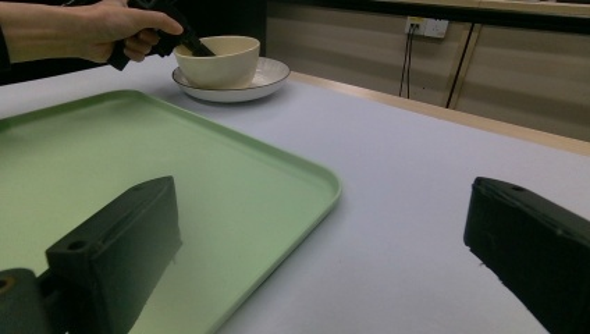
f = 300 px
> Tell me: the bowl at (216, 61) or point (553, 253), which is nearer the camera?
Should be point (553, 253).
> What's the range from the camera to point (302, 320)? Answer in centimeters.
Maybe 17.3 centimeters.
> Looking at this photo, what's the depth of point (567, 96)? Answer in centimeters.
I'd estimate 116.8 centimeters.
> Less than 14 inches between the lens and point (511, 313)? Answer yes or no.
Yes
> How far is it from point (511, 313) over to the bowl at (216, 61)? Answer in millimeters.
Around 395 millimeters, point to point.
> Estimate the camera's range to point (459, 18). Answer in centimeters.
The depth is 110.8 centimeters.
